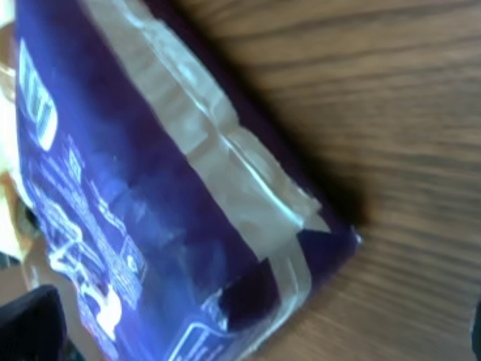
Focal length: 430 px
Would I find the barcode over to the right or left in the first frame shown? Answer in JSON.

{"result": "left"}

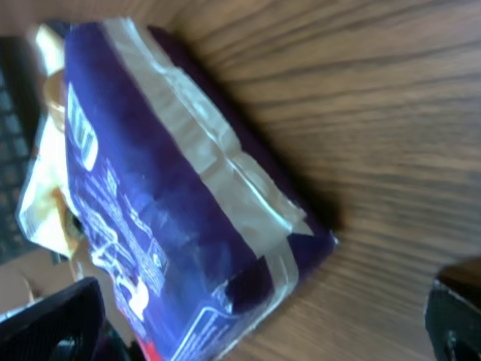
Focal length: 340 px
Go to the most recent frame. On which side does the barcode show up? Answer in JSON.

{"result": "left"}

